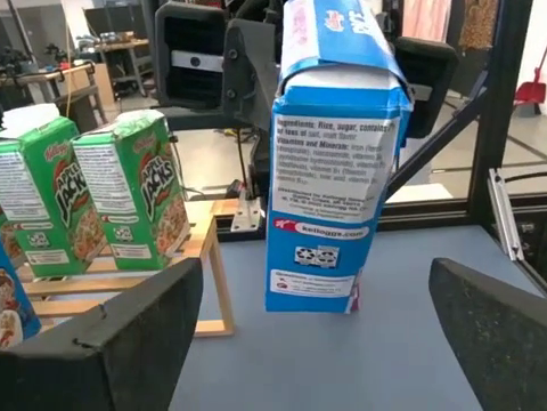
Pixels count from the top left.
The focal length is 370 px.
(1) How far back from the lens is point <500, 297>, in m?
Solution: 0.076 m
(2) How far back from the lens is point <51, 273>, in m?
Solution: 0.324 m
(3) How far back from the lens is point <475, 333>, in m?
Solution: 0.083 m
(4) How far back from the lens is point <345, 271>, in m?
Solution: 0.143 m
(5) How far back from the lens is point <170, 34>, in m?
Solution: 0.227 m
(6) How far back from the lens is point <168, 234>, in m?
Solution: 0.327 m
